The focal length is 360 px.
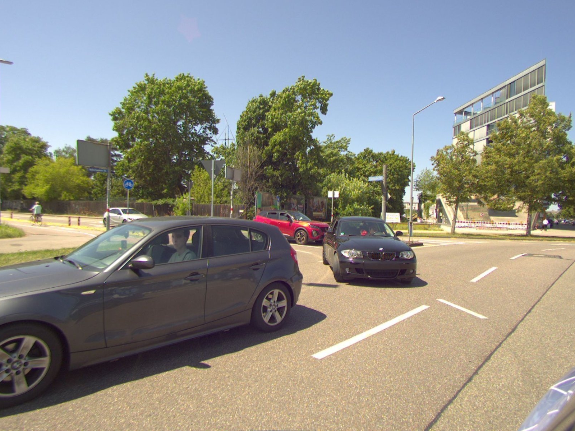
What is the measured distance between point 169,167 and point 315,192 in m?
22.1

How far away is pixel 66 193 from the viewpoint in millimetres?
51419

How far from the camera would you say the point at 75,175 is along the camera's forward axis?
5484 centimetres

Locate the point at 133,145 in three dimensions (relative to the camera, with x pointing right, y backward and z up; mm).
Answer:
(-24131, -54787, 10508)

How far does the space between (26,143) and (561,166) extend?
69825 millimetres

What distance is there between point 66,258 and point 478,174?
106 ft

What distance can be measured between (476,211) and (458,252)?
178 ft

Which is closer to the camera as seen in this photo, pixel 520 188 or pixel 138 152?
pixel 520 188

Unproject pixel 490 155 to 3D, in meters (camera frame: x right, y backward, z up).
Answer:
(19.96, -35.72, 5.67)

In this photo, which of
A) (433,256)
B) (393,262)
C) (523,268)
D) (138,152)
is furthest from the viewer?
(138,152)

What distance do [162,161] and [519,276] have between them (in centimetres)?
5026

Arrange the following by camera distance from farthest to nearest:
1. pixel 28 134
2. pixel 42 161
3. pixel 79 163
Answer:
pixel 28 134
pixel 42 161
pixel 79 163

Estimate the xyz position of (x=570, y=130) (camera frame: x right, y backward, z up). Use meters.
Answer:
(26.60, -34.42, 7.68)

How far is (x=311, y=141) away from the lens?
34.2m

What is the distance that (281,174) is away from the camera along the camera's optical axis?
38053 mm

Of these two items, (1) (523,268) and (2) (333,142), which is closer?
(1) (523,268)

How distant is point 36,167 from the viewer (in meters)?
52.7

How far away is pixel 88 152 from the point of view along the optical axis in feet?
51.7

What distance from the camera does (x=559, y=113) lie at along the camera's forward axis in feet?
111

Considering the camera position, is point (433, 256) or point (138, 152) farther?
point (138, 152)

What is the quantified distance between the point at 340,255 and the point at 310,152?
2899 centimetres

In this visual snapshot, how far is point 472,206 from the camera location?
212 ft

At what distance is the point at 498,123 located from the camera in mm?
36241
